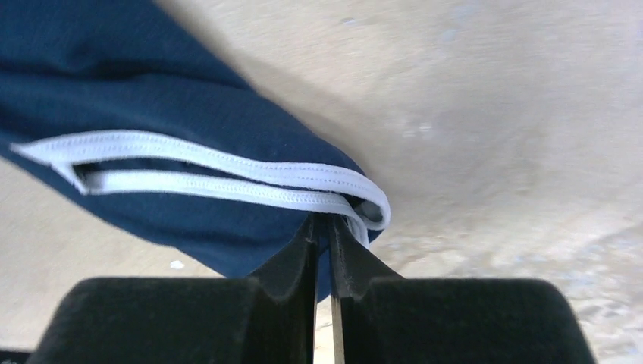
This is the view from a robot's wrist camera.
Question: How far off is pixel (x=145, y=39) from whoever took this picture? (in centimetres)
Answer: about 10.4 cm

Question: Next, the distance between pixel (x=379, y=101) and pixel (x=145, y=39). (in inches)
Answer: about 3.2 in

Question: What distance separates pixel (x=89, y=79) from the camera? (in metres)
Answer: about 0.109 m

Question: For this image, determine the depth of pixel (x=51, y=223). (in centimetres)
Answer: about 14.8 cm

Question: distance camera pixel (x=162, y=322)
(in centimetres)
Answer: about 3.2 cm

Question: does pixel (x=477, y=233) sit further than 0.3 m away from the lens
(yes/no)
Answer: no

